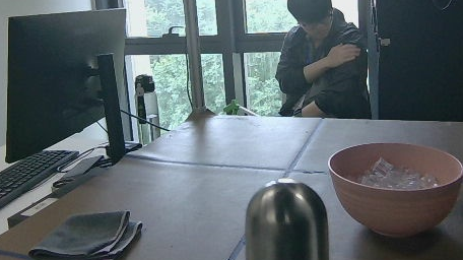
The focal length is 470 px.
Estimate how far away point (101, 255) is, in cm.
68.5
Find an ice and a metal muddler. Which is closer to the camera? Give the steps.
Ice: pixel (386, 175), depth ≈ 75.0 cm
Metal muddler: pixel (286, 225), depth ≈ 14.5 cm
Depths: 14.5 < 75.0
Answer: metal muddler
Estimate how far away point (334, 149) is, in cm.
108.2
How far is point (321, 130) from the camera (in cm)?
124.1
